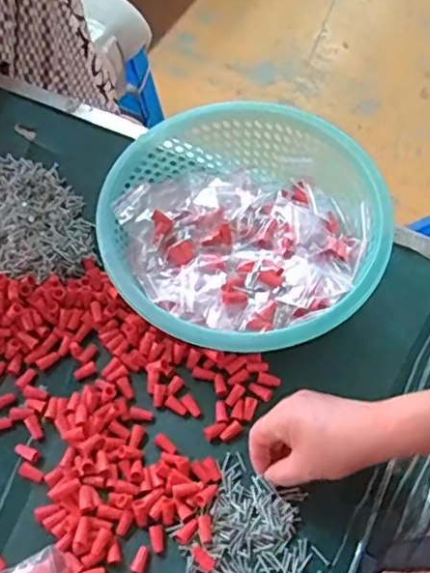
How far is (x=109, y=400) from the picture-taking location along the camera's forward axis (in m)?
0.581

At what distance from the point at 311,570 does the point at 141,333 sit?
0.279m

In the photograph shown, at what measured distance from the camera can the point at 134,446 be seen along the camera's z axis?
56.3 centimetres

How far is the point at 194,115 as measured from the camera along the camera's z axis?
25.88 inches

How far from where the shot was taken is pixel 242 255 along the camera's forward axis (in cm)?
59.0

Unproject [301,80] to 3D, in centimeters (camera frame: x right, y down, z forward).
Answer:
(26.7, -62.4, 188.9)

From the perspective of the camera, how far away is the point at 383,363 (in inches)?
23.91

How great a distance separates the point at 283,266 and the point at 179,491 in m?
0.230

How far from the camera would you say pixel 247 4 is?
1982 millimetres

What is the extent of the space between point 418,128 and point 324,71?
1.143 ft

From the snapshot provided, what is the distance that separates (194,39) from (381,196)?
1466mm

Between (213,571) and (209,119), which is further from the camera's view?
(209,119)

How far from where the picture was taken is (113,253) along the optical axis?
56.6 cm

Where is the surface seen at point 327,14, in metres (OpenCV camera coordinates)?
(0.363, -0.871, 2.010)

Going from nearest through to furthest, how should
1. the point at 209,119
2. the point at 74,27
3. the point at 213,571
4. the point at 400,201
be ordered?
the point at 213,571, the point at 209,119, the point at 74,27, the point at 400,201

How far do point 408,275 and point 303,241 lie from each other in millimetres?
149

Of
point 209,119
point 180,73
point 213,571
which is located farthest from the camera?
point 180,73

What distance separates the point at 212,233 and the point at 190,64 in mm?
1407

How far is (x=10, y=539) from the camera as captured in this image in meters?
0.529

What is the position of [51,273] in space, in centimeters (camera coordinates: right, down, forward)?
(-16.9, -1.2, 63.6)

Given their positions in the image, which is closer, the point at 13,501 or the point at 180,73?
the point at 13,501

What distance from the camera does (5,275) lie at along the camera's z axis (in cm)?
63.3
